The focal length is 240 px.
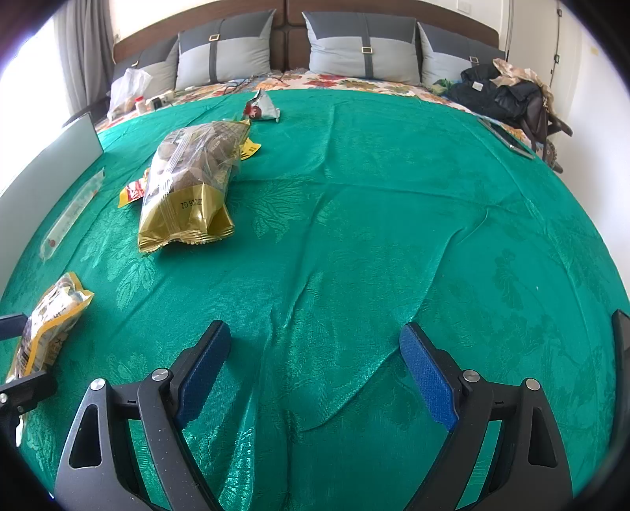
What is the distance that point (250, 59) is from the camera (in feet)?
2.839

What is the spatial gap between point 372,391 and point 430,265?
8.6cm

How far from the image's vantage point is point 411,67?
846 mm

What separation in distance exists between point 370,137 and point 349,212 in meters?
0.148

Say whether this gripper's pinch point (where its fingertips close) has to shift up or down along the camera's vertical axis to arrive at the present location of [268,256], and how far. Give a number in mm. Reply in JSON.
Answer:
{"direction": "up", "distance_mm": 39}

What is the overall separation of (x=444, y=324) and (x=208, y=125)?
0.676 feet

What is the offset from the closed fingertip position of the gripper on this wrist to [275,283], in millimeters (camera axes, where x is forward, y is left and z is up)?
(7, 22, 24)

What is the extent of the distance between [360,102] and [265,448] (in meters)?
0.472

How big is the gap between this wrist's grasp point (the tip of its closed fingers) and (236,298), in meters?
0.046

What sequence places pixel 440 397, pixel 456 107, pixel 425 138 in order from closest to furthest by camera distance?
pixel 440 397 < pixel 425 138 < pixel 456 107

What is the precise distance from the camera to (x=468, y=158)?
0.243 m

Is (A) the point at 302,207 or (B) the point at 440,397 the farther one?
(A) the point at 302,207

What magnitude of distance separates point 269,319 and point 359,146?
20.9 centimetres

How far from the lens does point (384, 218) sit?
16.9cm

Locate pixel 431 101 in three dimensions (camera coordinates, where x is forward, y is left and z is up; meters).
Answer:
(0.701, -0.459, 0.613)

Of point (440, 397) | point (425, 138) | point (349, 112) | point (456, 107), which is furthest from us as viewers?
point (456, 107)

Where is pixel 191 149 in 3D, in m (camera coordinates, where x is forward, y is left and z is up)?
(0.136, 0.080, 0.075)

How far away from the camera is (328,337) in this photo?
0.382ft

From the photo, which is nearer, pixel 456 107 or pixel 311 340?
pixel 311 340

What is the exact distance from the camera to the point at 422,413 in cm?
9.0

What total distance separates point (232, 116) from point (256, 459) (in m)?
0.415

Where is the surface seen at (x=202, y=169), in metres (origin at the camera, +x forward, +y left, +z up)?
(0.129, 0.066, 0.056)

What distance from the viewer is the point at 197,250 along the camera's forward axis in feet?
0.500

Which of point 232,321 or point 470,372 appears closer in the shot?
point 470,372

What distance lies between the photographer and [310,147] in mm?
237

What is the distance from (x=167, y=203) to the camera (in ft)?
0.421

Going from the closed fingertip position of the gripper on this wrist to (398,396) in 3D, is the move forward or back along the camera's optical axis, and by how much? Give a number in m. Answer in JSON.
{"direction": "back", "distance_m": 0.033}
